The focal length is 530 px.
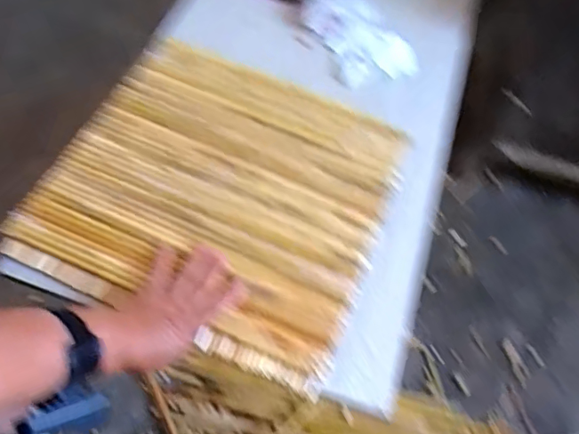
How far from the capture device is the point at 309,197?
0.662 metres

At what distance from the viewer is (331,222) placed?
0.647m

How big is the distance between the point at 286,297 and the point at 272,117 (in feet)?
0.817

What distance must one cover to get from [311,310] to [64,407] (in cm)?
26.0

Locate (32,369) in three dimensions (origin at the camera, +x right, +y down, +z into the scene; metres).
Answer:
(-0.189, 0.112, 0.379)

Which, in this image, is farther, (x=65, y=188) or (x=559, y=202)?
(x=559, y=202)

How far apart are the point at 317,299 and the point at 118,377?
1.365 feet

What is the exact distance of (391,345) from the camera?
58.8 cm

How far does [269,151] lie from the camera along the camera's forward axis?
68.8 cm

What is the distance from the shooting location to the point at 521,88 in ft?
3.261

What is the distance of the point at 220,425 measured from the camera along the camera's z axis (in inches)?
31.73

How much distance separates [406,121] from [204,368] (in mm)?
486

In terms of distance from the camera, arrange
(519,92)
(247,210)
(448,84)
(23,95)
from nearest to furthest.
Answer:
(247,210) → (448,84) → (519,92) → (23,95)

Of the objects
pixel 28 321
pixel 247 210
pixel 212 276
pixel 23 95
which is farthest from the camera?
pixel 23 95

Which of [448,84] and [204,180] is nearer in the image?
[204,180]

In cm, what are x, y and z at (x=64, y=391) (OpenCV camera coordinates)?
(-19.2, 14.9, 44.2)

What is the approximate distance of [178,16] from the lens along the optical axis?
0.849m

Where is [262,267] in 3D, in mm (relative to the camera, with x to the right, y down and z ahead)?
(-31, 57, 602)

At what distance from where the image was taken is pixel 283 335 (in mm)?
559

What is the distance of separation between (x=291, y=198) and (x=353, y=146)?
12.1 centimetres

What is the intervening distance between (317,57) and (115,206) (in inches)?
15.54

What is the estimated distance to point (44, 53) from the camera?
117.4 centimetres

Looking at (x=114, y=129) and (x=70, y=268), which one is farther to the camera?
(x=114, y=129)
